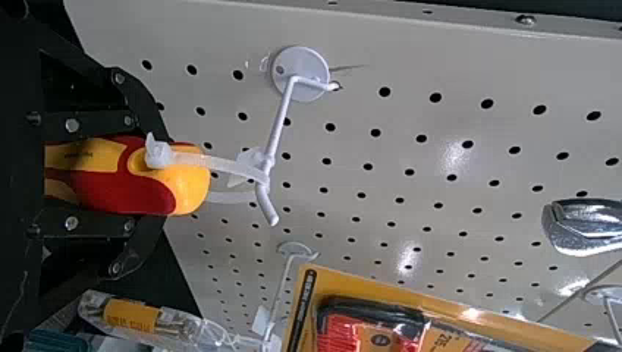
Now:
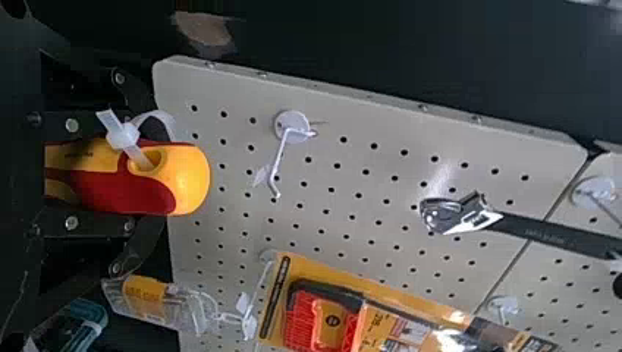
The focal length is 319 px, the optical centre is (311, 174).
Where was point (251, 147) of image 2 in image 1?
[242, 115]
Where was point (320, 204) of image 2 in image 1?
[353, 187]
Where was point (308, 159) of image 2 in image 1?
[330, 126]
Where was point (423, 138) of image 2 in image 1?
[523, 77]
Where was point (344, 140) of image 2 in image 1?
[385, 92]
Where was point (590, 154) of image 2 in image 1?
out of view
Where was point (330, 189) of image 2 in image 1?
[367, 166]
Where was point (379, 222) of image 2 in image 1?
[439, 204]
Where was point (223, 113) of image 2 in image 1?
[191, 68]
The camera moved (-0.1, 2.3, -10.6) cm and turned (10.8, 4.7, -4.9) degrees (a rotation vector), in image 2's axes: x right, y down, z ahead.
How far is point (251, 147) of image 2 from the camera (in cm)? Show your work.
Match in image 1: (242, 115)
Lens distortion: small
With the camera's turn undone = (242, 115) rotated by (-10.8, -4.7, 4.9) degrees = (218, 168)
Shift in x = 218 - 251 = -33 px
Pixels from centre = 218 - 311 = -93 px
Depth = (focal length · move right - pixels from centre · move ahead) / shift = (319 · (-0.1) - (-93) · (-10.6)) / (-33) = (-31.9 - 985.8) / (-33) = -1017.7 / (-33) = 30.8 cm
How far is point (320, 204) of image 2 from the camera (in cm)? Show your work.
Match in image 1: (353, 187)
Lens distortion: small
With the camera's turn undone = (353, 187) rotated by (-10.8, -4.7, 4.9) degrees = (323, 251)
Shift in y = 251 - 204 = 47 px
Pixels from centre = 251 - 174 = 77 px
Depth = (focal length · move down - pixels from centre · move ahead) / shift = (319 · 2.3 - 77 · (-10.6)) / 47 = (733.7 - (-816.2)) / 47 = 1549.9 / 47 = 33.0 cm
